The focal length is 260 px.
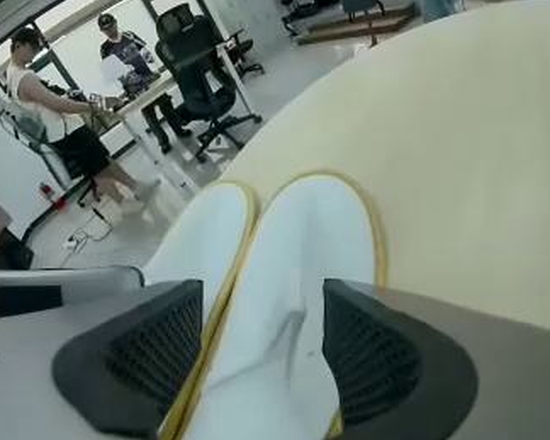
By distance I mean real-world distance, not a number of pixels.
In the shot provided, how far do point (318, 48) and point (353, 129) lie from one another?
364.3 cm

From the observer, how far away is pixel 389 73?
355 mm

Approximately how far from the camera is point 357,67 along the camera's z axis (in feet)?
1.35

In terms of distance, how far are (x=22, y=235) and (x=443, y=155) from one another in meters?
4.90

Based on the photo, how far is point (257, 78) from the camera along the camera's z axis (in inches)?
127.41

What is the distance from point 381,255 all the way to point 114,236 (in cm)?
243.3

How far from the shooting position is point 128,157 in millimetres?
3278

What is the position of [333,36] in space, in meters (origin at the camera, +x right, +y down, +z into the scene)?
(0.912, -2.599, 3.067)

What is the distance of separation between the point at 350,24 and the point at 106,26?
10.498 ft

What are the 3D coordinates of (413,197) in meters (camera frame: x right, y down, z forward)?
(0.124, -0.016, 0.219)

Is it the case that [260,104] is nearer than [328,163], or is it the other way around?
[328,163]

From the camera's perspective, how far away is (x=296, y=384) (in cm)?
16.8

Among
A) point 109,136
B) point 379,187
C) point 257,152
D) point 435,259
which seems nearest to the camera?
point 435,259

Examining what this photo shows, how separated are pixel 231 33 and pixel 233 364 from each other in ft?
14.98

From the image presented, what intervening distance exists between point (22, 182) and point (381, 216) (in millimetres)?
4622

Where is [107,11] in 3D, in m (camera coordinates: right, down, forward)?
(-2.625, -3.127, 2.640)

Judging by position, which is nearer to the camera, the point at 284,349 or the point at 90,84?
the point at 284,349

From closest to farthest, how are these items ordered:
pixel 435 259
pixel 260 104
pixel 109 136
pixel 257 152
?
pixel 435 259 → pixel 257 152 → pixel 260 104 → pixel 109 136

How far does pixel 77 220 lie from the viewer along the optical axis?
104.01 inches

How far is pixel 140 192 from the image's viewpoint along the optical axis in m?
2.29

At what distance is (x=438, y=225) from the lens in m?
0.19

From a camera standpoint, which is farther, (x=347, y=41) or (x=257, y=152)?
(x=347, y=41)

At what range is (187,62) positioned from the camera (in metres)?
1.50
